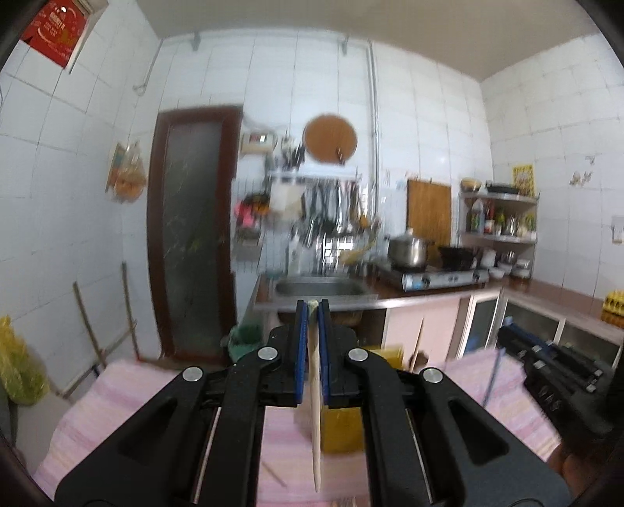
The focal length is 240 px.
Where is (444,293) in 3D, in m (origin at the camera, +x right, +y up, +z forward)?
(0.707, -0.242, 1.136)

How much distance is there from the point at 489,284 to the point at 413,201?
81.4cm

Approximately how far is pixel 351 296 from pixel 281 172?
0.829 m

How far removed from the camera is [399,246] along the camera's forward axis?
1.278 meters

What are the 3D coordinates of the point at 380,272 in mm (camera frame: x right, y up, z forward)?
(421, -146, 1443)

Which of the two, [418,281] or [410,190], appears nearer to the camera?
[418,281]

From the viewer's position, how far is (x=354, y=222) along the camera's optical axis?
152.2 centimetres

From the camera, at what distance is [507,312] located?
3.749 ft

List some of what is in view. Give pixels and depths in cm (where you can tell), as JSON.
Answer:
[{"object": "wooden chopstick", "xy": [316, 421]}, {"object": "yellow holder", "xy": [343, 429], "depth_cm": 26.6}]

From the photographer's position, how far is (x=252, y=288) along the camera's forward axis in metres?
1.543

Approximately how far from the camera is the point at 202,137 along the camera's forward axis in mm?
1390

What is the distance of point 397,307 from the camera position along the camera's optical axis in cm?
110.5

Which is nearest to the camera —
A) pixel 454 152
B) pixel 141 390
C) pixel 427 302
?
pixel 141 390

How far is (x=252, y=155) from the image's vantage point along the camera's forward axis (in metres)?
1.443

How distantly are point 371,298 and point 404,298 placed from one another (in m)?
0.173

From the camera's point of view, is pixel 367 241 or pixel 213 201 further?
pixel 367 241

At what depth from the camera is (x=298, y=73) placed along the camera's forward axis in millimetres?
1411

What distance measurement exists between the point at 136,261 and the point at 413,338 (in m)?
1.891
